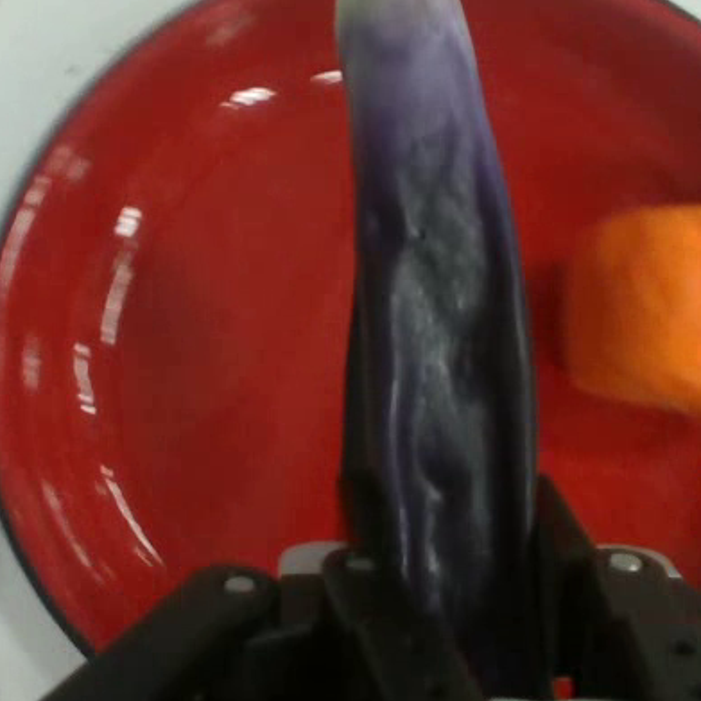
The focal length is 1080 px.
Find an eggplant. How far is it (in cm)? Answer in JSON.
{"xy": [440, 377], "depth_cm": 16.4}
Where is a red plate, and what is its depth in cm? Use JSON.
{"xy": [169, 293], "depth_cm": 33.3}
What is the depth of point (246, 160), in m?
0.341
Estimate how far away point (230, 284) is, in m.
0.333
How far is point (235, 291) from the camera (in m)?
0.333
